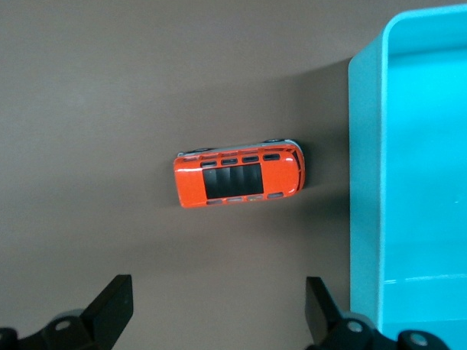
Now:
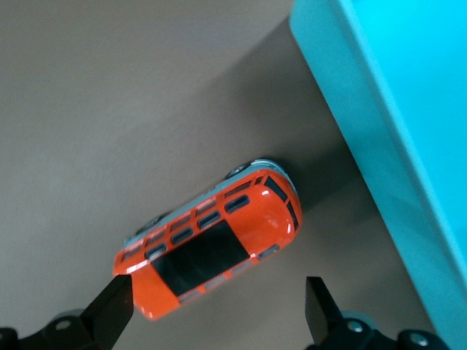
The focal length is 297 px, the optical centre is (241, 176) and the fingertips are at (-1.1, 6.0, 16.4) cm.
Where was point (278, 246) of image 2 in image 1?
[282, 194]
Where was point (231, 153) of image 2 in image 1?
[273, 128]
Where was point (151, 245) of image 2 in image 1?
[206, 160]
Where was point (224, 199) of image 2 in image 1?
[264, 151]
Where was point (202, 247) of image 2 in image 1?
[239, 174]
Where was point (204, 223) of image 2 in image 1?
[247, 160]
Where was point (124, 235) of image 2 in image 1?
[179, 150]
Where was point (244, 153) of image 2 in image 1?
[282, 132]
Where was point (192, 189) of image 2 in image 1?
[238, 140]
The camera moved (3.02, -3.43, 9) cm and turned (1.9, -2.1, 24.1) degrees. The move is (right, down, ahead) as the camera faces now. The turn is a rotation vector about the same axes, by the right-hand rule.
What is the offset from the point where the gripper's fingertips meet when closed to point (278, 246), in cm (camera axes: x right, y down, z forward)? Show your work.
Match in image 1: (282, 194)
Lens distortion: small
Corrected for the turn = (282, 194) rotated by (-1.9, 2.1, -24.1) degrees = (299, 183)
Disparity in y = 183 - 246 = -63 px
Pixels from centre = 183 - 176 = 7 px
Depth = (focal length · move down - pixels from centre · move ahead) / disparity = (297 · (-3.43) - 7 · 9) / (-63) = (-1018.71 - 63) / (-63) = -1081.71 / (-63) = 17.2 cm
Right of the camera = (x - centre x) · depth / focal length = (278 - 241) · 17.2 / 297 = 2.1 cm
Down from the camera = (y - centre y) · depth / focal length = (246 - 176) · 17.2 / 297 = 4.1 cm
From the fingertips = (right, down, depth) - fingertips = (2.1, 4.1, 17.2) - (-1.1, 6.0, 16.4) = (3.2, -1.9, 0.8) cm
Between the fingers? maybe
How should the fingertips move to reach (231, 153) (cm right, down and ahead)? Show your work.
Match in image 1: (273, 128)
Lens distortion: small
Corrected for the turn = (273, 128) rotated by (-1.9, 2.1, -24.1) degrees = (263, 127)
Disparity in x = 263 - 231 = 32 px
Pixels from centre = 263 - 241 = 22 px
Depth = (focal length · move right - pixels from centre · move ahead) / disparity = (297 · 3.02 - 22 · 9) / 32 = (896.94 - 198) / 32 = 698.94 / 32 = 21.8 cm
Right of the camera = (x - centre x) · depth / focal length = (231 - 241) · 21.8 / 297 = -0.7 cm
Down from the camera = (y - centre y) · depth / focal length = (153 - 176) · 21.8 / 297 = -1.7 cm
From the fingertips = (right, down, depth) - fingertips = (-0.7, -1.7, 21.8) - (-1.1, 6.0, 16.4) = (0.4, -7.7, 5.4) cm
Between the fingers? no
